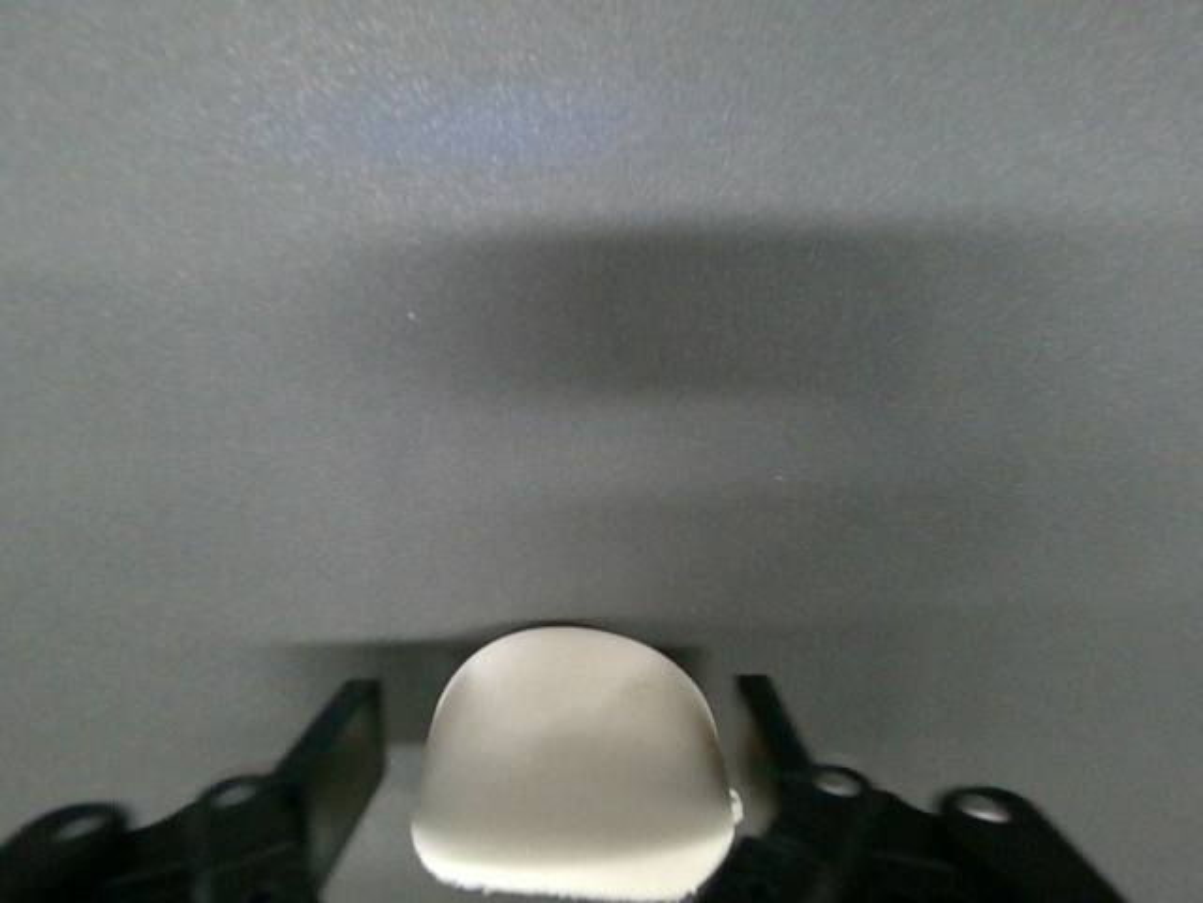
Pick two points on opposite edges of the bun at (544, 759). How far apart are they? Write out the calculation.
Real size ≈ 5.9 cm
Opposite edges: (425, 750), (728, 775)
Size in pixels = √((728 − 425)² + (775 − 750)²) = 304 px
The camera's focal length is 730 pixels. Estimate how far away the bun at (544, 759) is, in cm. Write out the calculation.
Depth = focal length × real size / size in pixels = 730 × 5.9 / 304 = 14.2 cm
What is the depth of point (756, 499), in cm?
14.5
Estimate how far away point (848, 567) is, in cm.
15.0
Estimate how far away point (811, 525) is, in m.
0.147
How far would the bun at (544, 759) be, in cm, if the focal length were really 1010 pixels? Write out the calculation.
Depth = focal length × real size / size in pixels = 1010 × 5.9 / 304 = 19.6 cm
